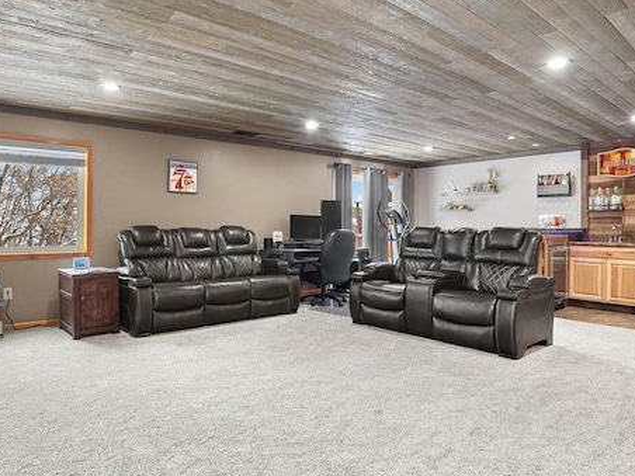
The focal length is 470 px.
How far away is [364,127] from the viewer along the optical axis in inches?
238

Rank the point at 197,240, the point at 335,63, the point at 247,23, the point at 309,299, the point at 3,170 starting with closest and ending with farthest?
the point at 247,23 < the point at 335,63 < the point at 3,170 < the point at 197,240 < the point at 309,299

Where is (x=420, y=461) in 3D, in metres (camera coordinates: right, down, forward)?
(0.47, 1.04, 2.24)

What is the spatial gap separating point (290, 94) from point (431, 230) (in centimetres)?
234

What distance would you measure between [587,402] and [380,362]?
4.58 feet

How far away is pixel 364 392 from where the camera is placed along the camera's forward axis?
3133mm

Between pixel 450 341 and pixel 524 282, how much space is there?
84cm

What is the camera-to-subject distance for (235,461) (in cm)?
218

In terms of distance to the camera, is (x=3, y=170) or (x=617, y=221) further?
(x=617, y=221)

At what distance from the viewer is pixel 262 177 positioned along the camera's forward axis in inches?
276

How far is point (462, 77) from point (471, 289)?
216 cm

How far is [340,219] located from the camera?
763 centimetres

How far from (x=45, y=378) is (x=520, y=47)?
162 inches

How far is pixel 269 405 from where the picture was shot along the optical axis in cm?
288

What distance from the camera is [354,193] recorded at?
28.4 ft

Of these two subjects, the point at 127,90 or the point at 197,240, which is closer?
the point at 127,90

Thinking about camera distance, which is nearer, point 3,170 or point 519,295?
point 519,295

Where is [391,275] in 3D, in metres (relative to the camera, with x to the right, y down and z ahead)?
(0.86, 0.45, 5.64)

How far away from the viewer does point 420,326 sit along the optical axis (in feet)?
15.3

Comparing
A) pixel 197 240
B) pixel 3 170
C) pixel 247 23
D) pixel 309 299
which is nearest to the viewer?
pixel 247 23

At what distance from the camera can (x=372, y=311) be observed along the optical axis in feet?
16.7

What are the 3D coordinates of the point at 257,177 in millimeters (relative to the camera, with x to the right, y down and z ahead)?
(-904, -906, 6963)

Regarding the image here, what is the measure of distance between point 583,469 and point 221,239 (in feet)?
15.1
